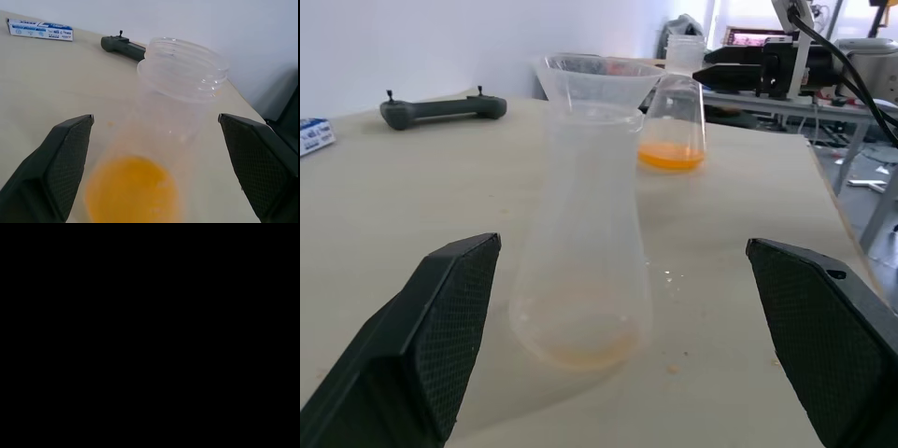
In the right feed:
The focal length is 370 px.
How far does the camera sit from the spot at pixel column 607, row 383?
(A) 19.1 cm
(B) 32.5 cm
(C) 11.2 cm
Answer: (A)
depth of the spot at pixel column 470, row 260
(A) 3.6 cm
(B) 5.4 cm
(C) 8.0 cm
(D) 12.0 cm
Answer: (C)
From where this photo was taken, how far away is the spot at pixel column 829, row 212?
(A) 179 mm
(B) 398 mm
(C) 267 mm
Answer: (B)
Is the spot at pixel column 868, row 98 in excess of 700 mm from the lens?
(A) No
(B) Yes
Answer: (A)
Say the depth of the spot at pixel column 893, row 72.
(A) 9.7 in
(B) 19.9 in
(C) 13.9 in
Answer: (C)
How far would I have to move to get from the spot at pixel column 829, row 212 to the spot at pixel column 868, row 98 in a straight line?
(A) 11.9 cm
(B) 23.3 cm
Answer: (A)
